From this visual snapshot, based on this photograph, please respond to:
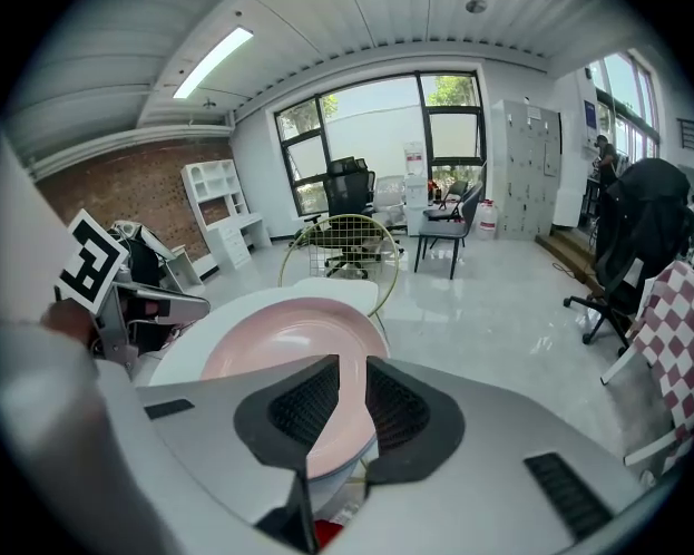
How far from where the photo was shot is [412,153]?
5.816 ft

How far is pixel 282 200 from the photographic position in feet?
9.846

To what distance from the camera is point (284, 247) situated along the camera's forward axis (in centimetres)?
295.5

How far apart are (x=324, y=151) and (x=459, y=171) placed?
2.268m

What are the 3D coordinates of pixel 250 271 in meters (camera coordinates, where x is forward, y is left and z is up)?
(2.370, 1.467, 0.087)

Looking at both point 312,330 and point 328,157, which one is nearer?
point 312,330

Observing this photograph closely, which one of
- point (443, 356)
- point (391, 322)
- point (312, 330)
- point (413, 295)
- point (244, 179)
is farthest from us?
point (244, 179)

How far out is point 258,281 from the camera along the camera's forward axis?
2026 millimetres

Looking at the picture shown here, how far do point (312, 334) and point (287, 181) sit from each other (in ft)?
11.562

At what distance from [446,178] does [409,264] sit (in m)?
1.786

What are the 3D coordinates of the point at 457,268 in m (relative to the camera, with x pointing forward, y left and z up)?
(1.464, -1.074, 0.089)

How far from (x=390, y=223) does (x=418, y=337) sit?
1.224m

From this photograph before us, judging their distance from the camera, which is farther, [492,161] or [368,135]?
[368,135]

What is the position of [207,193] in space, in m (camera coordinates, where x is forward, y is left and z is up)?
(2.216, 2.364, 1.399)

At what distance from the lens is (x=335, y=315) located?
27.6 centimetres

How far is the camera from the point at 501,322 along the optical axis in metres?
0.861

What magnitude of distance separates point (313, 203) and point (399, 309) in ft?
9.334

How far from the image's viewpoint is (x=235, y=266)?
2.536 meters

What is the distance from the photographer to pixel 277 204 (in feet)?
10.093

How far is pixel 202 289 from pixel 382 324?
2.635 m

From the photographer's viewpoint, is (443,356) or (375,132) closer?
(443,356)

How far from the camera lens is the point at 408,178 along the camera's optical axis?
1.907m

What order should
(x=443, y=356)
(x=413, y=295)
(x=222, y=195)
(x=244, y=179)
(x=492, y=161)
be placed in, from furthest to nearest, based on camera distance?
1. (x=244, y=179)
2. (x=222, y=195)
3. (x=492, y=161)
4. (x=413, y=295)
5. (x=443, y=356)
